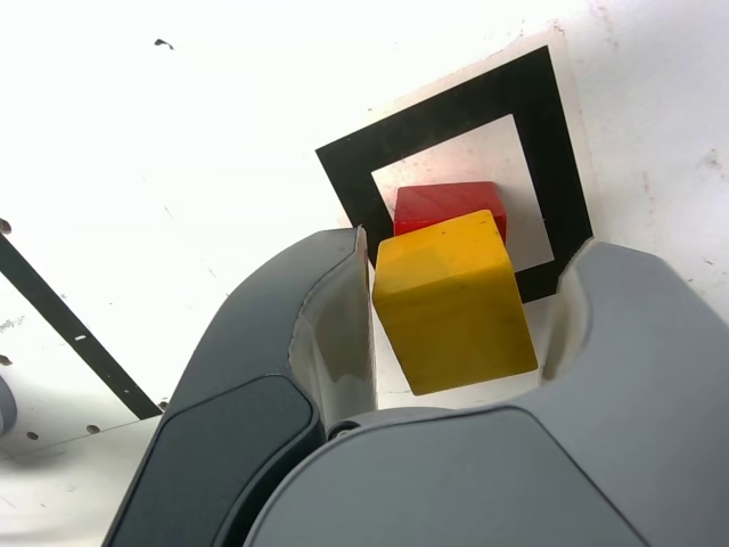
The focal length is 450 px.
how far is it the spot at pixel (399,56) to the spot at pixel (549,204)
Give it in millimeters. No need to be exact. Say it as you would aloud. Eighty-eight millimetres
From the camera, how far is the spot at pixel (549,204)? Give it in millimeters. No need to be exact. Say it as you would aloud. One hundred ninety-one millimetres
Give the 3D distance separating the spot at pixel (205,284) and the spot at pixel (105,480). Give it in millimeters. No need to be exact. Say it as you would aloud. Two hundred nine millimetres
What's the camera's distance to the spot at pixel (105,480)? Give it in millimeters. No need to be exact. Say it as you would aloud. Three hundred twenty-eight millimetres
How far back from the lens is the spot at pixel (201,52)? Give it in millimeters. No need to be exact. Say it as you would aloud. One hundred seventy-five millimetres
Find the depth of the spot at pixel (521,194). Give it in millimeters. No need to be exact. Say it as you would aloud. One hundred ninety millimetres
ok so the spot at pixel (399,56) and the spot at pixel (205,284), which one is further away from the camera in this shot The spot at pixel (205,284)
